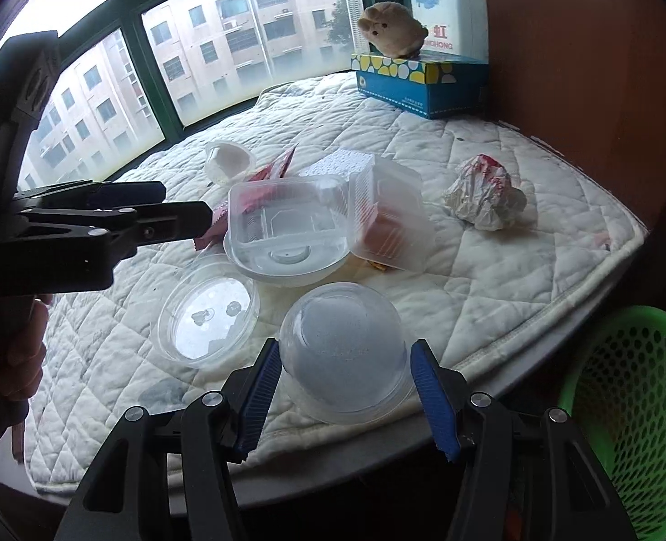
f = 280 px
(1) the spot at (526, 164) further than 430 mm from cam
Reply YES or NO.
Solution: NO
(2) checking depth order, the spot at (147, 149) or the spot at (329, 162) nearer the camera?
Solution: the spot at (329, 162)
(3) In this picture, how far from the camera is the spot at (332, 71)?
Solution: approx. 638 mm
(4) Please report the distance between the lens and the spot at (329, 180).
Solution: approx. 227 mm
